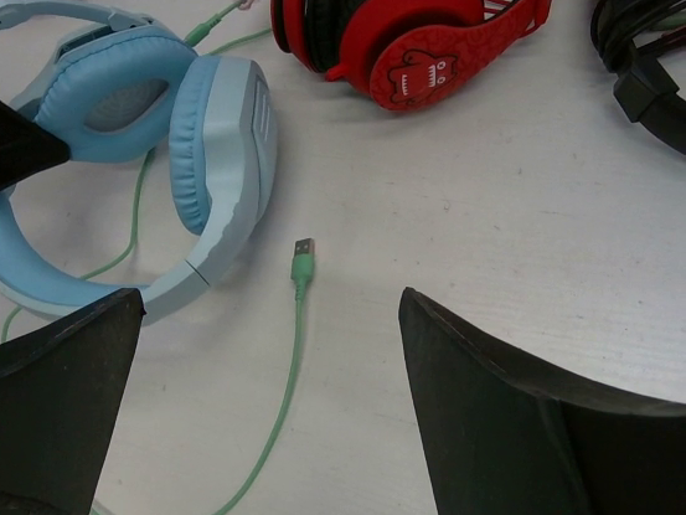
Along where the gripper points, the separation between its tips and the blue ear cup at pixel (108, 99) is 19.7 cm.
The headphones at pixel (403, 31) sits 19.2 cm from the gripper's fingertips.
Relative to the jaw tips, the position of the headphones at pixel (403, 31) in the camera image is higher.
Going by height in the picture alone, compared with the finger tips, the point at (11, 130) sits higher.
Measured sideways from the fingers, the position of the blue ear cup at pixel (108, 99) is 11.5 cm left.
